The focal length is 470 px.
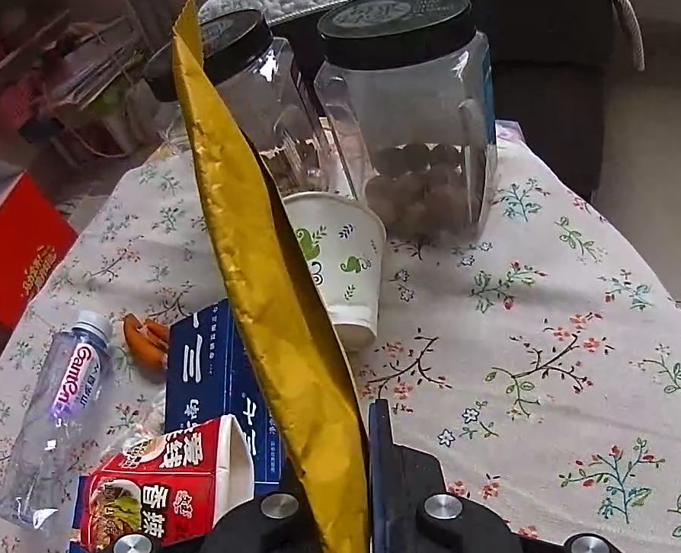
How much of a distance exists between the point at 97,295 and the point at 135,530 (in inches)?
11.56

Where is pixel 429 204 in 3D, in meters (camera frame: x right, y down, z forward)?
(0.060, -0.049, 0.312)

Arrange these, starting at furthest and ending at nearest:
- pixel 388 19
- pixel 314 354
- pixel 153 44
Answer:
pixel 153 44, pixel 388 19, pixel 314 354

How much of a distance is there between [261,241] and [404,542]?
0.058m

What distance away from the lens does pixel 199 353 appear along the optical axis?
0.827ft

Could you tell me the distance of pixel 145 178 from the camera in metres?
0.507

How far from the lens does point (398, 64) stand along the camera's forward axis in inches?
9.06

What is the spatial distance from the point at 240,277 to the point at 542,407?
21.7 cm

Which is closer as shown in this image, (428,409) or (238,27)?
(428,409)

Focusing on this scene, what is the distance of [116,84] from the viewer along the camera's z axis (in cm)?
107.8

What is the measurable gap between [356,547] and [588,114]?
1.930ft

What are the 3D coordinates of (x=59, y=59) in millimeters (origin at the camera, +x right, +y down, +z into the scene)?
(-722, -561, 956)

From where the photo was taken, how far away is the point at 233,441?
0.196 metres

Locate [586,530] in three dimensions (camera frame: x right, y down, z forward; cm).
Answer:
(12.1, 12.5, 18.5)

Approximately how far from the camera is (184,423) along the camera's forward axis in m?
0.239

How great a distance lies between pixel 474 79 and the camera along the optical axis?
25.2 cm

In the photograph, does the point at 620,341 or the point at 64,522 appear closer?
the point at 620,341

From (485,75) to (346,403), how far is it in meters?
0.254

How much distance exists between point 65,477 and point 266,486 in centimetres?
19.4

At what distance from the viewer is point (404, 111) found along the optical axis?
253 millimetres

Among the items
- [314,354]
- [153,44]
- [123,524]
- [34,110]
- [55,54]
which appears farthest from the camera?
[153,44]

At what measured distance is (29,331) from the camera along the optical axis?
1.376 feet

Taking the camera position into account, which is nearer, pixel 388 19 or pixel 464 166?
pixel 388 19
